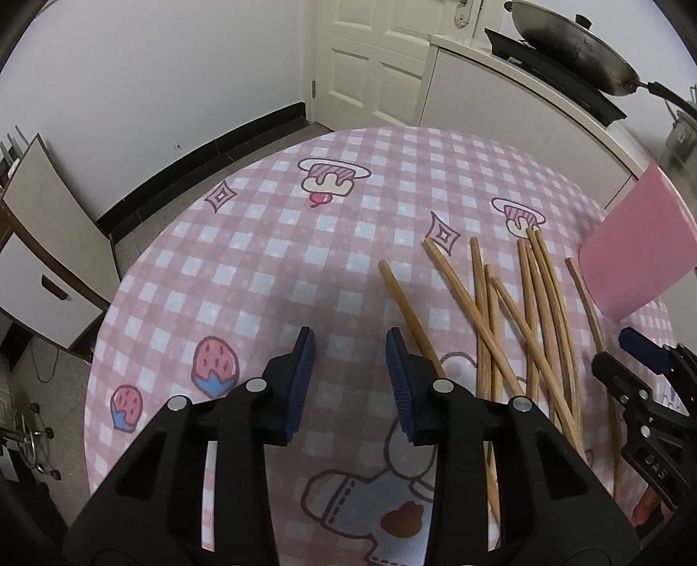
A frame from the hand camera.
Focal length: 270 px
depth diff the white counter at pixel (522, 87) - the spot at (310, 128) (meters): -1.167
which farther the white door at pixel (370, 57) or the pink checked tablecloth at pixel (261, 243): white door
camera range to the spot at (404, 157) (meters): 0.205
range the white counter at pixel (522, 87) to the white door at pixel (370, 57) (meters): 0.919
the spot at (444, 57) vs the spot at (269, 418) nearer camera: spot at (269, 418)
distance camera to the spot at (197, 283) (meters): 0.136
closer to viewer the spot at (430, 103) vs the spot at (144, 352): spot at (144, 352)
